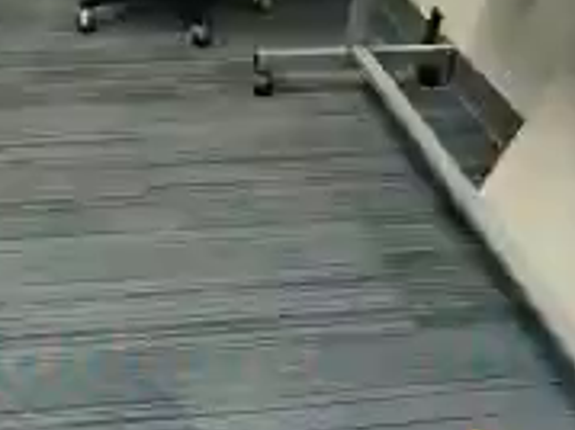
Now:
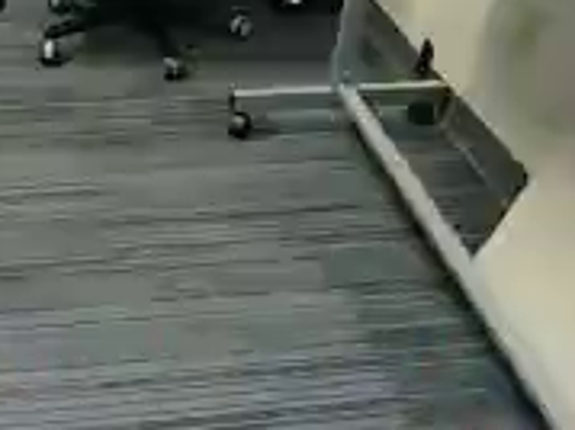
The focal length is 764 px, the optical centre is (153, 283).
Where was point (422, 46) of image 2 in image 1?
[431, 14]
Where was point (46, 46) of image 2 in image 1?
[82, 15]
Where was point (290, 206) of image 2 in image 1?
[309, 153]
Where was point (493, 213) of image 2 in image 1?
[493, 153]
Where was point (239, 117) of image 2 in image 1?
[262, 76]
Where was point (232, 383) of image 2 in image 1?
[260, 295]
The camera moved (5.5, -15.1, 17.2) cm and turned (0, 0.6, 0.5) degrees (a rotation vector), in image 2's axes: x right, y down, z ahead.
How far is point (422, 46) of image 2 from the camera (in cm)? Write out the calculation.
In image 1: (431, 14)
Lens distortion: small
With the camera's turn undone = (431, 14) rotated by (0, -0.6, -0.5) degrees = (420, 13)
Parallax in y = 13 - 46 = -33 px
Pixels from centre = 13 - 283 = -270 px
Depth = (focal length * move down - pixels from centre * move ahead) / parallax = (764 * (-15.1) - (-270) * 17.2) / (-33) = (-11536.4 - (-4644)) / (-33) = -6892.4 / (-33) = 208.9 cm
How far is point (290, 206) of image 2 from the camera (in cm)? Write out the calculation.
In image 1: (309, 153)
Lens distortion: small
With the camera's turn undone = (309, 153) rotated by (0, -0.6, -0.5) degrees = (300, 152)
Parallax in y = 152 - 206 = -54 px
Pixels from centre = 152 - 283 = -131 px
Depth = (focal length * move down - pixels from centre * move ahead) / parallax = (764 * (-15.1) - (-131) * 17.2) / (-54) = (-11536.4 - (-2253.2)) / (-54) = -9283.2 / (-54) = 171.9 cm
